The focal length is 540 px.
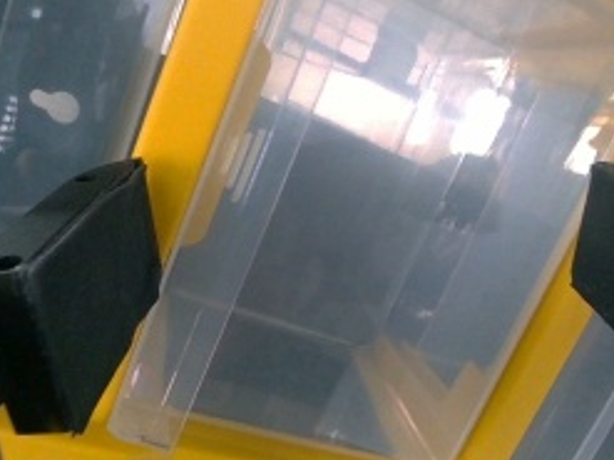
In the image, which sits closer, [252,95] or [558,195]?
[252,95]

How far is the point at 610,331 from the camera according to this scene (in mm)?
124

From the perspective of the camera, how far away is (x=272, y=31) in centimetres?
9.7

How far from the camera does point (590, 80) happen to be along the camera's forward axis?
11.4cm

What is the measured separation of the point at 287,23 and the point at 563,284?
83mm

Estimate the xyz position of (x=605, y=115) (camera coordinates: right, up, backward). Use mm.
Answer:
(65, 25, -115)

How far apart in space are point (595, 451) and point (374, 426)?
0.186 ft

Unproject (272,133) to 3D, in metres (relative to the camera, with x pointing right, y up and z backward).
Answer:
(-0.006, 0.018, -0.100)

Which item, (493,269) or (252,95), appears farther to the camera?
(493,269)

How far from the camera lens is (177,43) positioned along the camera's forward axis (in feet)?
0.30

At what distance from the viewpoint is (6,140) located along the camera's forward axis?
0.505 feet

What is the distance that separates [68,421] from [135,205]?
0.03m

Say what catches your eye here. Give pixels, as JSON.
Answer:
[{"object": "clear drawer", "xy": [389, 239]}]

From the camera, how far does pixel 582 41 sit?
0.11 metres

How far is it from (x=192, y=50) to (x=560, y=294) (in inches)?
3.71

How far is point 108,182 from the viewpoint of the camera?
8.2 centimetres

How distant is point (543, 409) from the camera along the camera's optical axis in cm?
12.7

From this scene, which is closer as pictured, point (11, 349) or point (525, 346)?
point (11, 349)
